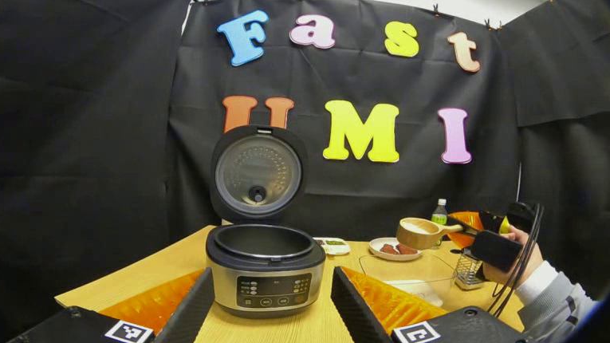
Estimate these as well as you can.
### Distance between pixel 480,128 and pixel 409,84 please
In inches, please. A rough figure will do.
16 in.

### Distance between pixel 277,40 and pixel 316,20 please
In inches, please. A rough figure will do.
9 in.

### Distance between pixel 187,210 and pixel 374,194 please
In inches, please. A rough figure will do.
32 in.

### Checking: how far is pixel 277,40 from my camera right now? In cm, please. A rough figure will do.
105 cm.

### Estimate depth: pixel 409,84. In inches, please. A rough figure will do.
40 in.

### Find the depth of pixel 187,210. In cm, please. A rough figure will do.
105 cm.

